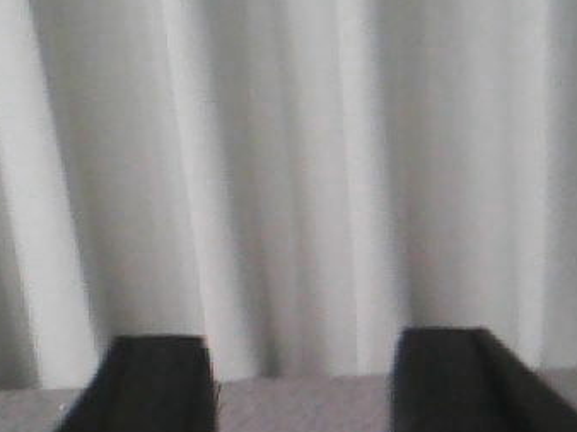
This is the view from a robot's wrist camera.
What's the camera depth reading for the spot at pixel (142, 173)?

730 mm

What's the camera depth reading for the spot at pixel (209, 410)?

100 mm

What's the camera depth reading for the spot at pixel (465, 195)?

675 mm

